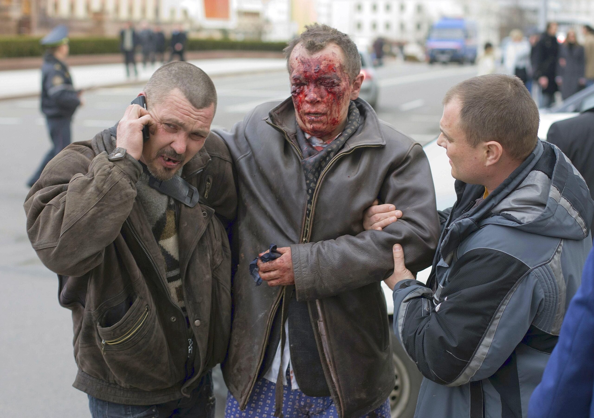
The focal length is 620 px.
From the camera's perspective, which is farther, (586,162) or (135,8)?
(135,8)

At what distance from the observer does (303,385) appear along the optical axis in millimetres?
2270

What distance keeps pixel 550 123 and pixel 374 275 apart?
2451mm

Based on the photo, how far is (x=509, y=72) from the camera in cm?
1566

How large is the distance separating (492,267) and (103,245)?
1.13 meters

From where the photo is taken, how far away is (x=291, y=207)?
227cm

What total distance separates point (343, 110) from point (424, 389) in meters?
1.03

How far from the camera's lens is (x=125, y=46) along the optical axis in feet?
77.4

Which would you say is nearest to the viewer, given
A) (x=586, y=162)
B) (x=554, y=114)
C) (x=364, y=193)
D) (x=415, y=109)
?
(x=364, y=193)

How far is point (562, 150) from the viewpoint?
10.9 feet

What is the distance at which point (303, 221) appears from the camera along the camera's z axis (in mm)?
2252

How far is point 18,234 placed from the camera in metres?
6.59

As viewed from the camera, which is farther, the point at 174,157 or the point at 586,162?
the point at 586,162

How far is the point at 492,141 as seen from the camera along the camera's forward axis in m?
1.85

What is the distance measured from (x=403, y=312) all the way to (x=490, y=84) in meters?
0.76

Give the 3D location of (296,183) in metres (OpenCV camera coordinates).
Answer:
(0.00, -0.09, 2.27)

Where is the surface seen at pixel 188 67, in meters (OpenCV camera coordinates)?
(-0.37, -0.48, 2.12)

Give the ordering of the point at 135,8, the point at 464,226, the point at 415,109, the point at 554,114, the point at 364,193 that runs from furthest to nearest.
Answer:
1. the point at 135,8
2. the point at 415,109
3. the point at 554,114
4. the point at 364,193
5. the point at 464,226

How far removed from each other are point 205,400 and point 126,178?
3.39 ft

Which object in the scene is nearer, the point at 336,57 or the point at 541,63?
the point at 336,57

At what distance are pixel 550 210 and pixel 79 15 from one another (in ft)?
143

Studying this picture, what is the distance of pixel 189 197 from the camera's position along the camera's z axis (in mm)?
2201

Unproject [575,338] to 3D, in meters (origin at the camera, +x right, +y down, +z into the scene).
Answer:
(0.52, 0.24, 1.15)
